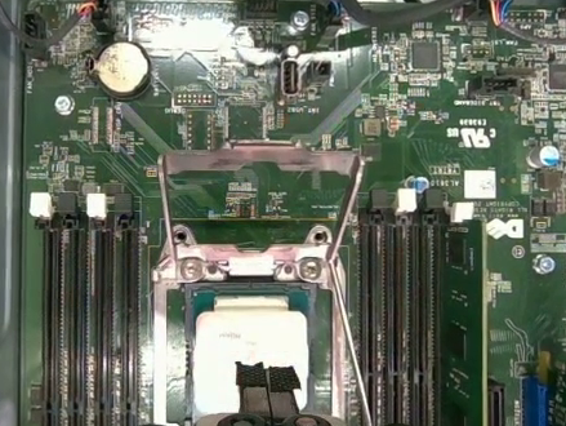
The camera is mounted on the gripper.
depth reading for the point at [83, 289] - 7.7 in.
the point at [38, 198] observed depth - 7.1 in.
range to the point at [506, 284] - 8.7 in.
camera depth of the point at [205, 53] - 8.1 in.
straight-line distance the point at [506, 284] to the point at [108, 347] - 6.5 in.
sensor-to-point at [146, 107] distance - 8.0 in.
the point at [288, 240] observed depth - 8.3 in.
